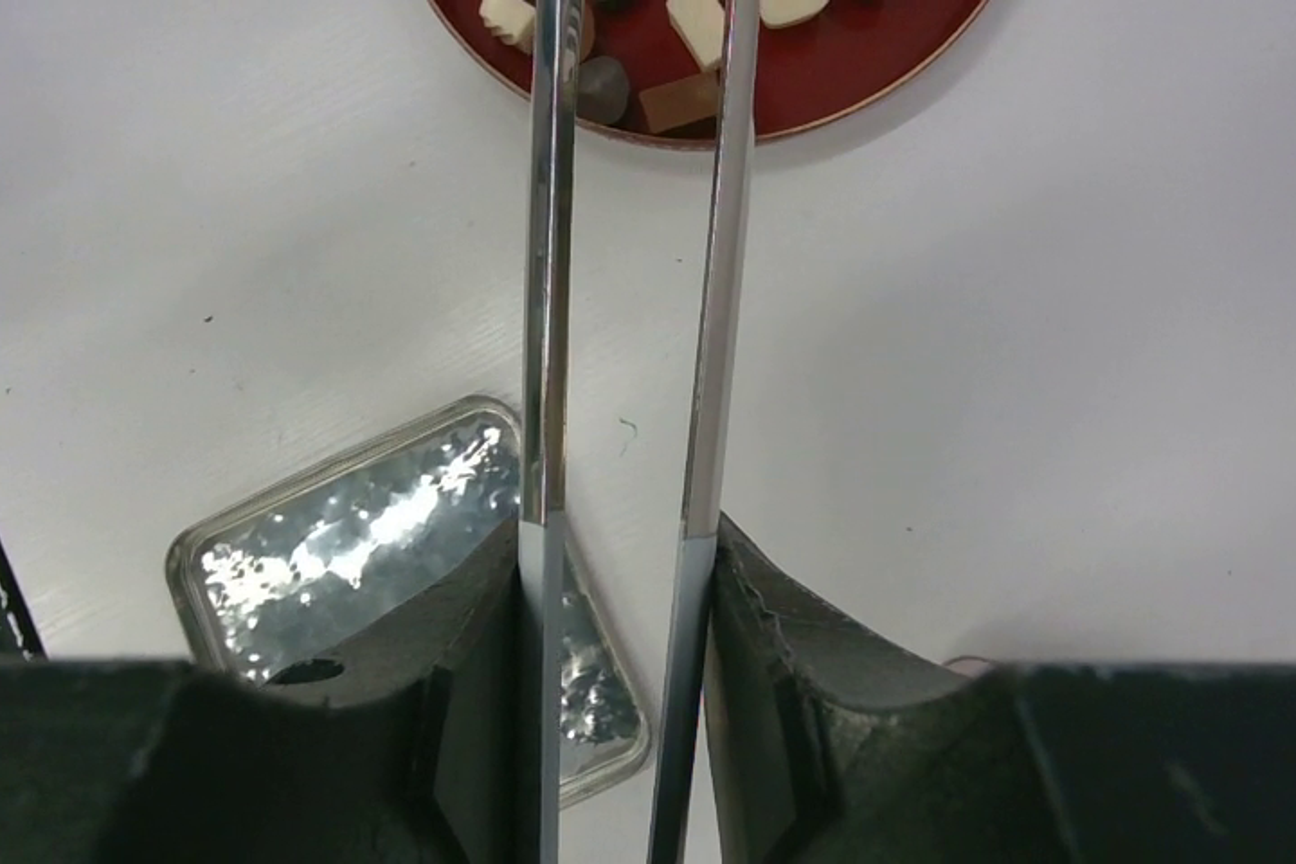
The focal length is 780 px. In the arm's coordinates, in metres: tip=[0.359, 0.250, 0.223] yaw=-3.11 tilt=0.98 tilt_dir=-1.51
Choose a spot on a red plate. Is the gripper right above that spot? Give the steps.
Red plate: at (854, 53)
Spot straight below the gripper: (643, 514)
Error right in the picture ~ 0.100 m
Error up in the picture ~ 0.215 m
Picture right, in the arm's axes = (cos(yaw), sin(yaw)) = (cos(-3.11), sin(-3.11)) = (-1.000, -0.032)
Picture up, in the arm's axes = (-sin(yaw), cos(yaw)) = (0.032, -1.000)
Move = error right * picture right + error up * picture up = 0.100 * (-1.000, -0.032) + 0.215 * (0.032, -1.000) = (-0.093, -0.218) m
New position = tip + move = (0.359, 0.250) + (-0.093, -0.218) = (0.266, 0.032) m
Length of the move = sqrt((-0.093)**2 + (-0.218)**2) = 0.237 m
Lined up (within 0.02 m)? 0.237 >= 0.02, so no
